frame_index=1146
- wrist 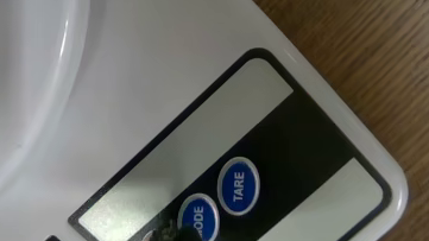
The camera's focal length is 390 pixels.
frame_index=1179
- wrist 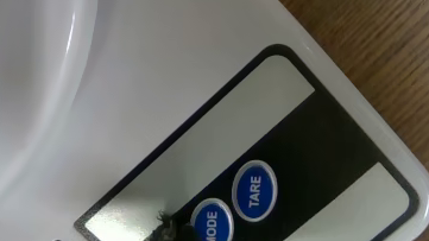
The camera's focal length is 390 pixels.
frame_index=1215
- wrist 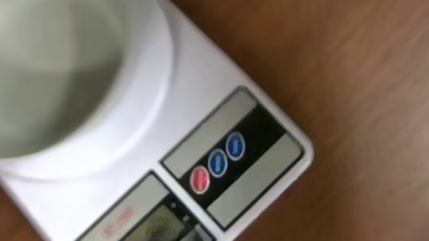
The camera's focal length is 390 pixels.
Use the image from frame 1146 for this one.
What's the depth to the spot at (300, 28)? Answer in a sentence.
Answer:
Seen from the camera, the spot at (300, 28) lies at a depth of 11.7 cm.
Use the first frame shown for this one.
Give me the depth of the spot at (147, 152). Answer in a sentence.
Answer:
Measured from the camera, the spot at (147, 152) is 9.9 cm away.
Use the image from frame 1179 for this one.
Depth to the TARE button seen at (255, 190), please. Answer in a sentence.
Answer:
The TARE button seen at (255, 190) lies at roughly 9.6 cm from the camera.
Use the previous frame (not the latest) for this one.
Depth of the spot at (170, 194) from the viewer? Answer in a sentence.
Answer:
The distance from the camera to the spot at (170, 194) is 9.6 cm.
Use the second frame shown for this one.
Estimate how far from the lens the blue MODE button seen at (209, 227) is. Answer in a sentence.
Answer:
From the lens, the blue MODE button seen at (209, 227) is about 9.8 cm away.
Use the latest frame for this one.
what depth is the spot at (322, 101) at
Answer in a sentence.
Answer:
The scene depth at the spot at (322, 101) is 25.3 cm.
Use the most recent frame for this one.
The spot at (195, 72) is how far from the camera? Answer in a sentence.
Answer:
The z-distance from the camera to the spot at (195, 72) is 23.3 cm.
